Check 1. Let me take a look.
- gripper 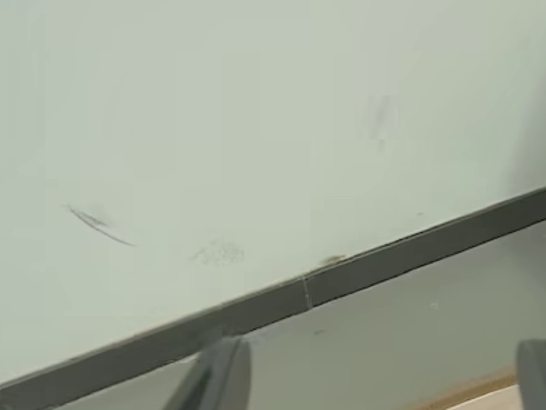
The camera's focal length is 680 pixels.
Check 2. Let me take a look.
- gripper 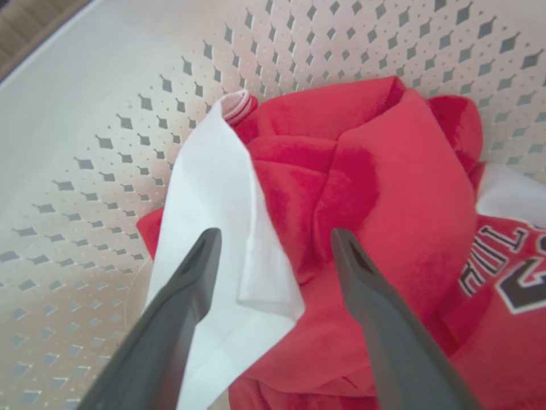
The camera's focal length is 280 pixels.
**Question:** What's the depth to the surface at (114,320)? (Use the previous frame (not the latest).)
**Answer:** About 0.635 meters.

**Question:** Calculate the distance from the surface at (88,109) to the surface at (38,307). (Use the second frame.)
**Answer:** Around 0.119 meters, point to point.

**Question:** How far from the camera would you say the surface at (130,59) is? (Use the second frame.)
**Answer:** Its depth is about 0.115 meters.

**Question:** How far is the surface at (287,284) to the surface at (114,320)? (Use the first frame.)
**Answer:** I get 0.161 meters.

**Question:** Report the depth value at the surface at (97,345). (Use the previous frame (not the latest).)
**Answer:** Looks like 0.645 meters.

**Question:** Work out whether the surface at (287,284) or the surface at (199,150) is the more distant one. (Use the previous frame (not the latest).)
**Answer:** I'd go with the surface at (287,284).

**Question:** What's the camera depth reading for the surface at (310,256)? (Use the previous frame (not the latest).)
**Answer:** Depth: 0.659 meters.

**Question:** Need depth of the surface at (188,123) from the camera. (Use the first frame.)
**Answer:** About 0.550 meters from the camera.

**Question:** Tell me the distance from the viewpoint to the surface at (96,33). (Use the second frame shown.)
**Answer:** The surface at (96,33) sits about 0.099 meters away.

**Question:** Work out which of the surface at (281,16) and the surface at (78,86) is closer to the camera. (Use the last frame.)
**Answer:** Closer: the surface at (78,86)

